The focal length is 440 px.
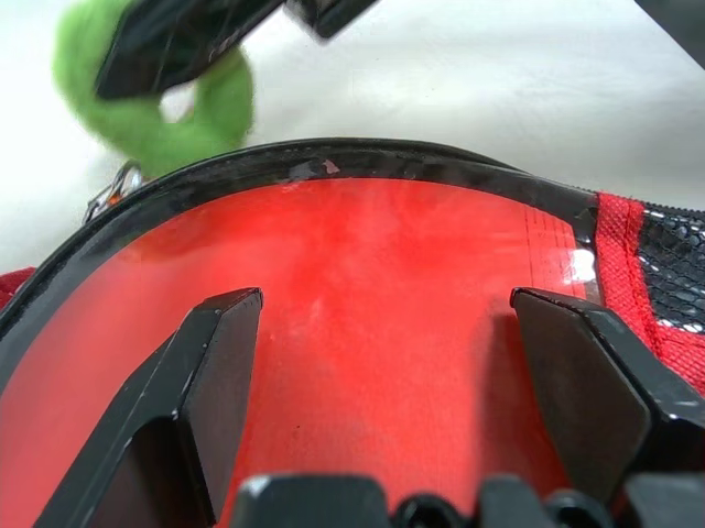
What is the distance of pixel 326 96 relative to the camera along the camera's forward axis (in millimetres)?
217

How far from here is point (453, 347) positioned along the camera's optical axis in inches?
4.18

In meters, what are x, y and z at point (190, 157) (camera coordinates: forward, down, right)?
(0.170, -0.044, -0.063)

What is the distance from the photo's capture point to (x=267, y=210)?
14.6cm

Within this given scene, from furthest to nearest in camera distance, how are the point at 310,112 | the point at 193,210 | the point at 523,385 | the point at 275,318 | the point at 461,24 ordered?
the point at 461,24
the point at 310,112
the point at 193,210
the point at 275,318
the point at 523,385

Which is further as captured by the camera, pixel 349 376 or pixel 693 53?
pixel 693 53

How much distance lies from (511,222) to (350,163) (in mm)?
59

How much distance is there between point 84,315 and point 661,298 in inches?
6.03

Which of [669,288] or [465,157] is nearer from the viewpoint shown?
[669,288]

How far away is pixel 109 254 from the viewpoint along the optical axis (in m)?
0.14

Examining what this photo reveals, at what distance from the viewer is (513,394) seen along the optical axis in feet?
0.32

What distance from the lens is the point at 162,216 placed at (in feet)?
0.48

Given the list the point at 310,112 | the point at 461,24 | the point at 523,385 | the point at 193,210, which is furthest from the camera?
the point at 461,24

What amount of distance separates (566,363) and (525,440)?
2.1cm

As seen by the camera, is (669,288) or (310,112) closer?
(669,288)

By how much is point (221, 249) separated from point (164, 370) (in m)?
0.07

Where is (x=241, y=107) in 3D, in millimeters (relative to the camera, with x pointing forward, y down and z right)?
(185, -69, -47)

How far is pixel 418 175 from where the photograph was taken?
144 mm

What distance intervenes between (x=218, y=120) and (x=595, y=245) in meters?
0.15

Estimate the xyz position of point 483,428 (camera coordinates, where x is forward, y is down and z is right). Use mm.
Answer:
(93, 35, 29)

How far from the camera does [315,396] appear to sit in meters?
0.10

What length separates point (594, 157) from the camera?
173 mm

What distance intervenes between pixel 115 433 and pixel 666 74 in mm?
271
